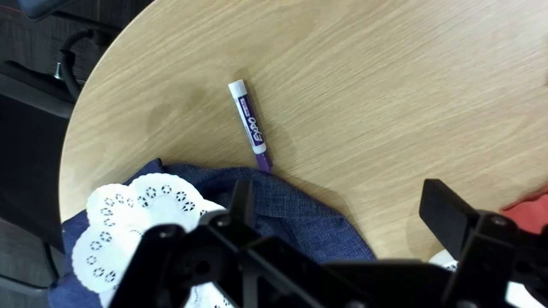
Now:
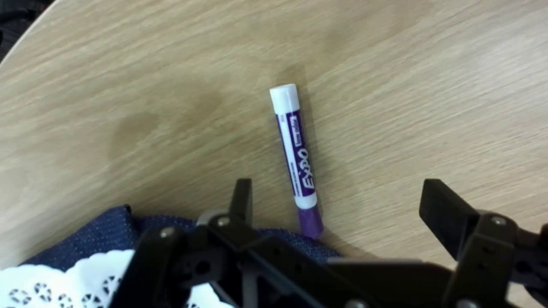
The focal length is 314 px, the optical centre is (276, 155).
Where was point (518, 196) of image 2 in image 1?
[392, 137]
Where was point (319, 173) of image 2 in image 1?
[267, 132]
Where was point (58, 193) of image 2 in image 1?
[122, 155]
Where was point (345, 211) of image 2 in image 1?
[287, 154]
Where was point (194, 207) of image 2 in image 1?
[198, 158]
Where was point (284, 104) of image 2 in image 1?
[236, 92]
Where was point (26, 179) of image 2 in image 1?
[105, 148]
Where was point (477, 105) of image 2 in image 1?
[354, 81]
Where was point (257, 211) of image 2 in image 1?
[235, 158]
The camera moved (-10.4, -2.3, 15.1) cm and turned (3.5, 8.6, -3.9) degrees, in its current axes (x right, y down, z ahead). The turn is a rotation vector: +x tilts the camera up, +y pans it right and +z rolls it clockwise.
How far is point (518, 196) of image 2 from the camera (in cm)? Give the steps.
Same point in image 1: (392, 137)
Lens distortion: small
With the camera's turn undone = (392, 137) rotated by (-3.5, -8.6, 3.9) degrees = (341, 163)
Disparity in x = 341 - 518 = -177 px
Pixels from centre = 341 - 276 = 65 px
Depth = (focal length * move right - pixels from centre * move ahead) / disparity = (314 * (-10.4) - 65 * 15.1) / (-177) = (-3265.6 - 981.5) / (-177) = -4247.1 / (-177) = 24.0 cm
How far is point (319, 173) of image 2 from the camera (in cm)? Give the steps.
Same point in image 1: (267, 132)
Lens distortion: small
With the camera's turn undone = (267, 132) rotated by (-3.5, -8.6, 3.9) degrees = (220, 149)
Disparity in x = 220 - 319 = -99 px
Pixels from centre = 220 - 276 = -56 px
Depth = (focal length * move right - pixels from centre * move ahead) / disparity = (314 * (-10.4) - (-56) * 15.1) / (-99) = (-3265.6 - (-845.6)) / (-99) = -2420 / (-99) = 24.4 cm
